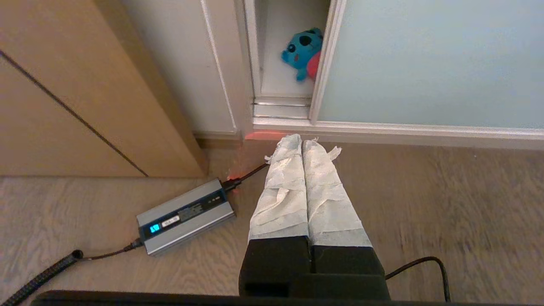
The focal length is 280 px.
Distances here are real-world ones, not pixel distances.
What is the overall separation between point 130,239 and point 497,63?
0.92m

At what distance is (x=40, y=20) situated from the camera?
312 mm

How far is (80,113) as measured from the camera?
1.566 feet

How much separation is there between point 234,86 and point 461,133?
63.9 centimetres

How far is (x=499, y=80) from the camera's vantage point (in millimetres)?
589

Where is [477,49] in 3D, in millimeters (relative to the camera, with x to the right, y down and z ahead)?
(391, -200, 515)

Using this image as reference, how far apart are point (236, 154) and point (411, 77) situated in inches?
19.05

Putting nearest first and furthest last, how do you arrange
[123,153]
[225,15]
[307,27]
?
[225,15]
[123,153]
[307,27]

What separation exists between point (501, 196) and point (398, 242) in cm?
33.3

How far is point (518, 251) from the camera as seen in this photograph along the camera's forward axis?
2.262 ft

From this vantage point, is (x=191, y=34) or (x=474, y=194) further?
(x=474, y=194)

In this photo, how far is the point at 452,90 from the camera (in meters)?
0.62

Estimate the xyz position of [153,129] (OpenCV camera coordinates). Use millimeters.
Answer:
(-221, -49, 521)

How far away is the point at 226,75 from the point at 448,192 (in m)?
0.67

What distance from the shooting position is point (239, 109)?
68.5 cm

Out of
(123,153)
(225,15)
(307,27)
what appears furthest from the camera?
(307,27)

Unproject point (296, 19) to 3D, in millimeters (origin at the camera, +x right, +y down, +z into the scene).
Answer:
(88, -455, 921)

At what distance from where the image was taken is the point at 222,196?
69.8 centimetres

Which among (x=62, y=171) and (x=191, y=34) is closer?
(x=191, y=34)

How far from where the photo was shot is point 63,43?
1.115ft

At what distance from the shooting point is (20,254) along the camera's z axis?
700 mm

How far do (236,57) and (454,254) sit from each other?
2.314 ft

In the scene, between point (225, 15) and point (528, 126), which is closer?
point (225, 15)
